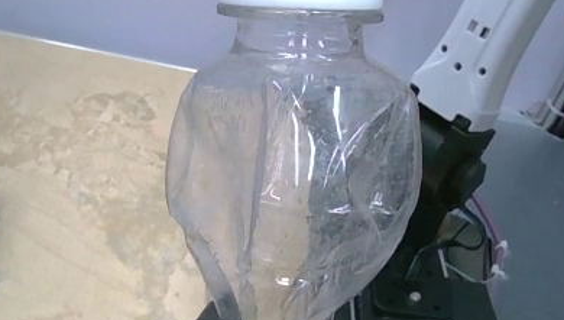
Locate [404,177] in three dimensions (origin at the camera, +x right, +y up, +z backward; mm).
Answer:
(24, -4, -124)

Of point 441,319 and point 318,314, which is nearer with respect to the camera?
point 318,314

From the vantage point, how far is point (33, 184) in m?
0.55

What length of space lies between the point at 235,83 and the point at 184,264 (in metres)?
0.41

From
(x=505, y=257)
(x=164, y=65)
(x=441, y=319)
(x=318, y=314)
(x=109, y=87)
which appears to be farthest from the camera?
(x=164, y=65)

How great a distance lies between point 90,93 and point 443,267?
402mm

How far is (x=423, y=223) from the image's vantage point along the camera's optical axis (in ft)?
1.76

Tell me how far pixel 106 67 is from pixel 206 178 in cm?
63.6

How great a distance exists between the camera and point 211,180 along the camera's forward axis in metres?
0.12

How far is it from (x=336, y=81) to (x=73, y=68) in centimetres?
63.9

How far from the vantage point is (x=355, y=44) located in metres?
0.12

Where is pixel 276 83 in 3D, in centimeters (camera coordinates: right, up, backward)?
(-0.1, 1.4, -11.4)

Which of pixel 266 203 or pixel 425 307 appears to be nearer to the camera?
pixel 266 203

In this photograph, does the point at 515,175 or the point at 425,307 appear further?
the point at 515,175

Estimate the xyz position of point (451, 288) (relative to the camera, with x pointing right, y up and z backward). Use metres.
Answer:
(0.151, -0.114, -0.541)

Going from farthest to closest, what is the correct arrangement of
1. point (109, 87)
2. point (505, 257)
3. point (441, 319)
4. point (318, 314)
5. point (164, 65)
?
point (164, 65) > point (109, 87) > point (505, 257) > point (441, 319) > point (318, 314)

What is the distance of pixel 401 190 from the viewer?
123 mm

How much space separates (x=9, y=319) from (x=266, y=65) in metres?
0.39

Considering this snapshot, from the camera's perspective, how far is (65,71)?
69.3 cm

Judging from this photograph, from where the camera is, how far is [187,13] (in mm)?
763

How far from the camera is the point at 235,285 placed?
0.369 feet

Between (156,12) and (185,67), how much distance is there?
7.6cm

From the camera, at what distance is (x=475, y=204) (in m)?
0.65
